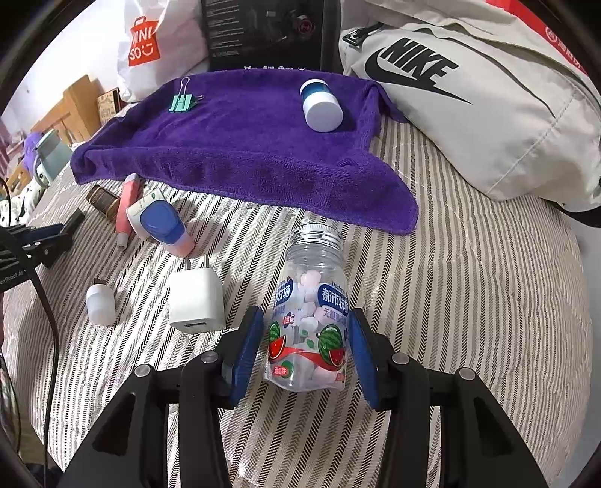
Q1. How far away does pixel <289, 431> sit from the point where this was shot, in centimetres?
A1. Somewhere near 9.2 cm.

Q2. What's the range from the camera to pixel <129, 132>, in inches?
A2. It's about 8.7 in away.

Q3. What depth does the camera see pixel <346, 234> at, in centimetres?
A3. It's roughly 15.0 cm from the lens.

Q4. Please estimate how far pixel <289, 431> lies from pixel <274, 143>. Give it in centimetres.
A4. Looks like 21.9 cm.

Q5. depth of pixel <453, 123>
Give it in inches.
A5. Estimated at 6.2 in.

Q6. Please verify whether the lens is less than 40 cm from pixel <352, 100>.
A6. Yes

